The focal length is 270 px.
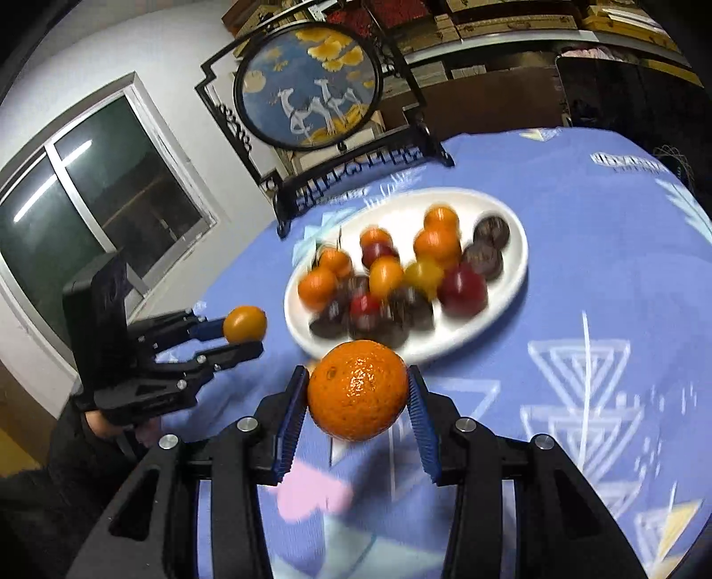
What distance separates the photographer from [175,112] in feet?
3.087

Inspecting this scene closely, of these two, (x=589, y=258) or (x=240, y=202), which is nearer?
(x=589, y=258)

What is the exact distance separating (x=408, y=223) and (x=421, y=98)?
33.8 centimetres

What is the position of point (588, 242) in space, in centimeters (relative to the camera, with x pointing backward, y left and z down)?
(-19.9, -23.5, -6.3)

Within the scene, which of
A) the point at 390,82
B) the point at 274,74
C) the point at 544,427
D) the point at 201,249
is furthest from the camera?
the point at 201,249

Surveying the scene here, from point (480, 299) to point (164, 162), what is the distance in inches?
63.55

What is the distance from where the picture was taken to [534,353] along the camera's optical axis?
168 mm

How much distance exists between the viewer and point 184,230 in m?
1.226

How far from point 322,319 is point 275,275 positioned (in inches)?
9.20

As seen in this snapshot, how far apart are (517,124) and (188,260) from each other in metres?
1.682

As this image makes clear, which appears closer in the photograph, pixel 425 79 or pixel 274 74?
pixel 274 74

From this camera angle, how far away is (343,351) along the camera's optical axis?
119 mm

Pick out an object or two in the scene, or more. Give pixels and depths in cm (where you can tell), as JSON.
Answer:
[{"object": "window", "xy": [89, 200]}, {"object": "dimpled mandarin", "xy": [357, 389], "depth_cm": 10.3}]

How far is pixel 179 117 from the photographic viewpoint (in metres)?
0.970

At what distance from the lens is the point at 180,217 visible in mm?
1203

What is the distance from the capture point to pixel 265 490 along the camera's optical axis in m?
0.176

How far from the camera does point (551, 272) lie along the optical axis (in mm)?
205

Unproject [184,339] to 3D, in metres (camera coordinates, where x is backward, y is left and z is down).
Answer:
(-0.211, 0.158, 0.033)
